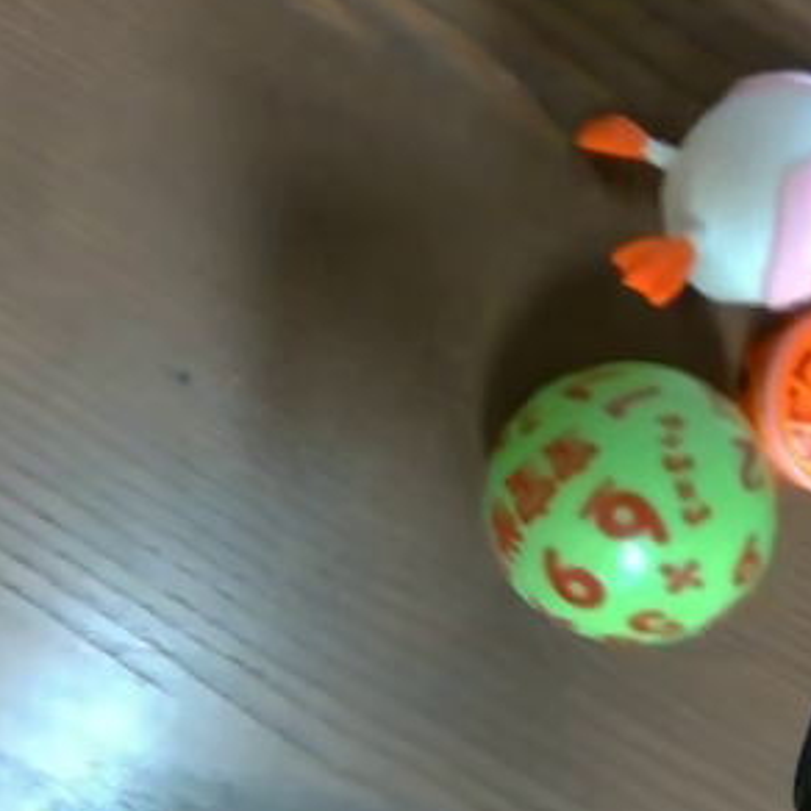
(1) Which side of the image centre has room free of the green ball, left or right?
Solution: left
(2) After exchanging the two side halves of this picture, would the left half contain the green ball?
Solution: yes
